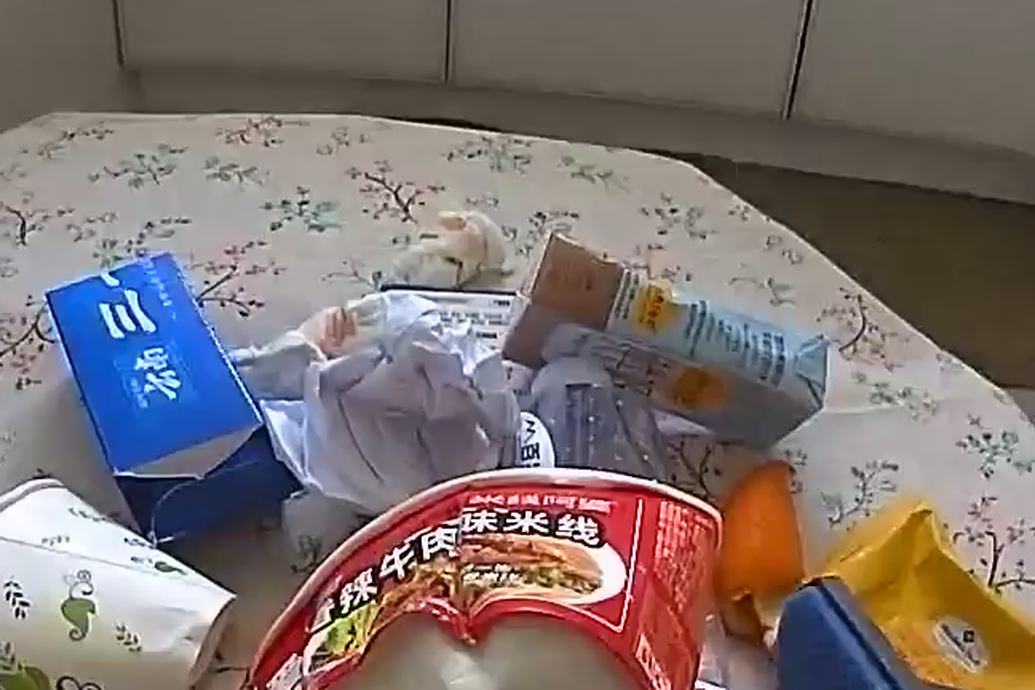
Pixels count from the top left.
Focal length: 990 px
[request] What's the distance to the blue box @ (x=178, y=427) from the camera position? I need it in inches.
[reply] Somewhere near 12.9 in.
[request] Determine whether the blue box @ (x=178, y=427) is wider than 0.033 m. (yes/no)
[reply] yes
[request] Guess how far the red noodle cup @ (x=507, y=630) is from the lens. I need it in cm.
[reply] Approximately 20.6 cm.
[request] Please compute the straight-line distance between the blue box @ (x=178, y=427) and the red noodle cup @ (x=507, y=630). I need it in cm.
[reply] roughly 16.0 cm
